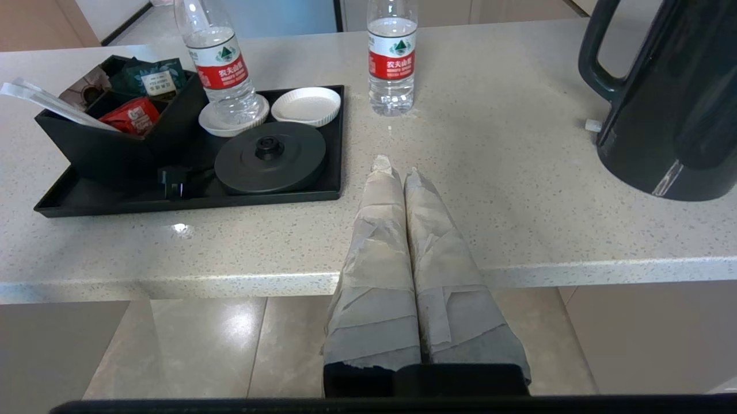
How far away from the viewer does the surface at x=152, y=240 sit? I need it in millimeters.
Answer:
around 385 millimeters
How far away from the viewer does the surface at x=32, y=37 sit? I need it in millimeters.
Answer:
around 2119 millimeters
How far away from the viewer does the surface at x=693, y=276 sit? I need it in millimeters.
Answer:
around 357 millimeters
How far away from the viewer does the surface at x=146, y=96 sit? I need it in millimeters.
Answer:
around 506 millimeters
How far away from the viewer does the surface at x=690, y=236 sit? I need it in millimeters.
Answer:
around 360 millimeters
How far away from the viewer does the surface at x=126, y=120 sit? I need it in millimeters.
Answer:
around 459 millimeters
